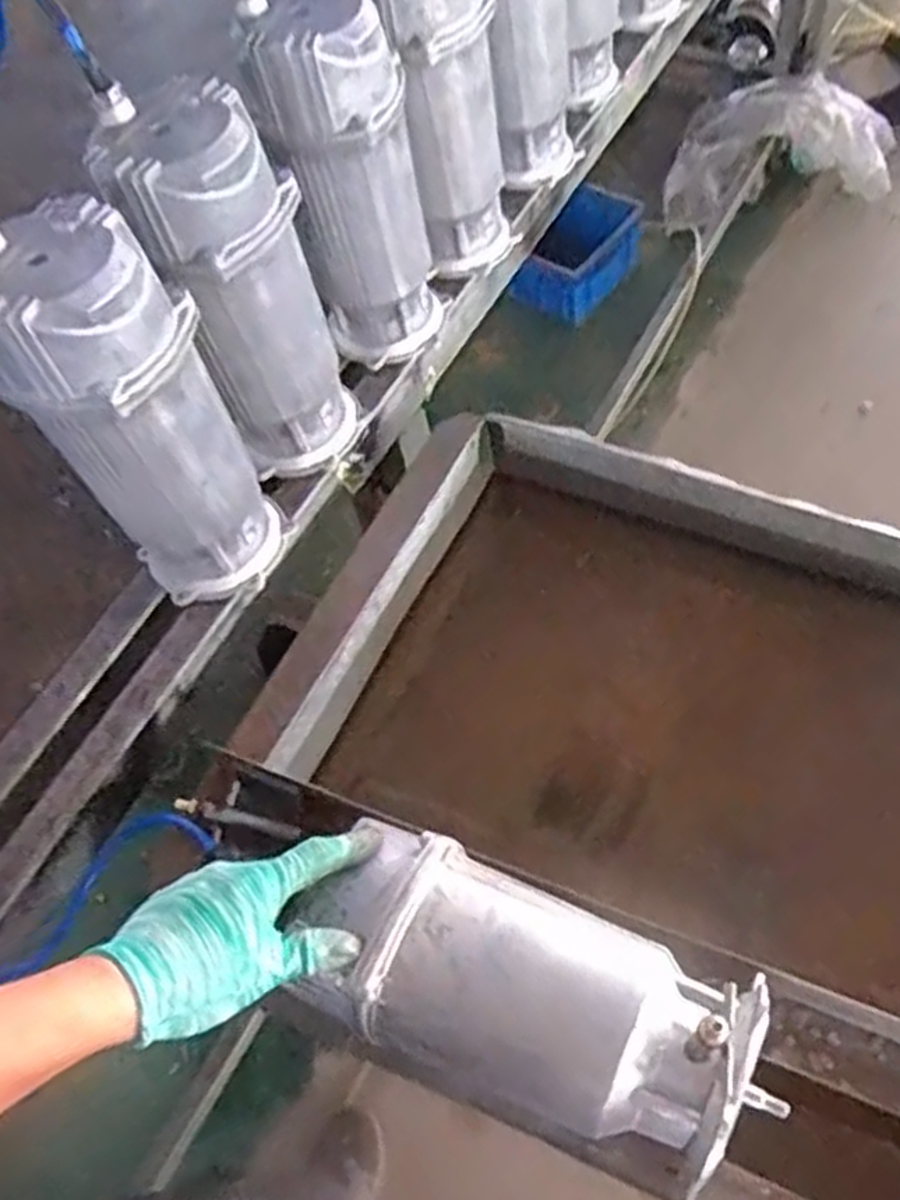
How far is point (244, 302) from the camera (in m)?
0.700
